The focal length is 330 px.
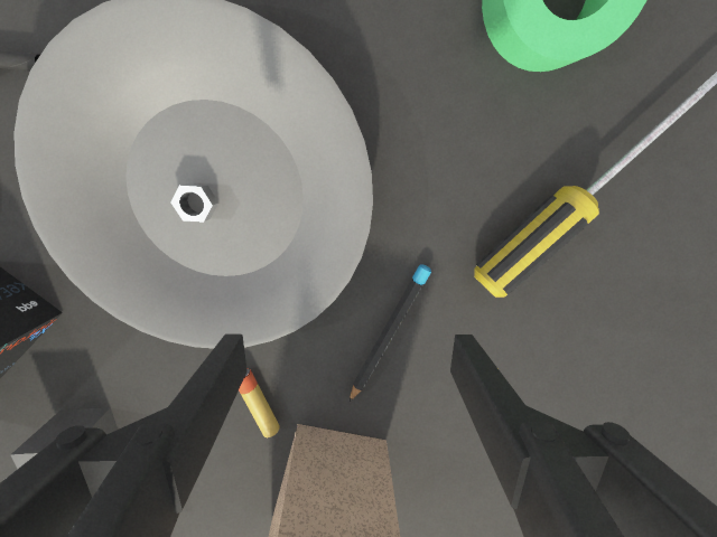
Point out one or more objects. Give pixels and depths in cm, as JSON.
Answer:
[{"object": "plate", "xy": [193, 123], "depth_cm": 14.8}, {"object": "battery", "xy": [258, 405], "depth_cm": 19.1}, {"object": "nut", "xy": [185, 207], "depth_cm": 15.5}, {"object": "screwdriver", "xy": [560, 218], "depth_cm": 15.1}]

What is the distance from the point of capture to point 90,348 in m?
0.19

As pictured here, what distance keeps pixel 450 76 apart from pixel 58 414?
0.930ft

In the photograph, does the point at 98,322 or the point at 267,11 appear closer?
the point at 267,11

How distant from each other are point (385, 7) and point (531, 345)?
0.19m

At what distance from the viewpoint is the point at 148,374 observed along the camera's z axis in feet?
0.63

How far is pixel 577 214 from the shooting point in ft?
0.49

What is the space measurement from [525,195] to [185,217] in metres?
0.17

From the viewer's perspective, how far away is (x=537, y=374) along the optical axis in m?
0.20

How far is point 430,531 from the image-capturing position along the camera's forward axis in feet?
0.81

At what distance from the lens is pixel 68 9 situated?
0.14 metres

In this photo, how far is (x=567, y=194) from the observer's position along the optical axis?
6.02 inches

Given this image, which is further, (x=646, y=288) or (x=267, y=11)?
(x=646, y=288)

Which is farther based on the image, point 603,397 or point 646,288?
point 603,397

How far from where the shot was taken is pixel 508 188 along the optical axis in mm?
166

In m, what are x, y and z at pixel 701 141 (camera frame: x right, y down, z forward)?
(0.169, -0.063, 0.162)

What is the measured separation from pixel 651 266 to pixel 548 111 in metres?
0.11

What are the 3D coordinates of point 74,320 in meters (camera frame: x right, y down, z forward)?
(-0.155, 0.029, 0.180)
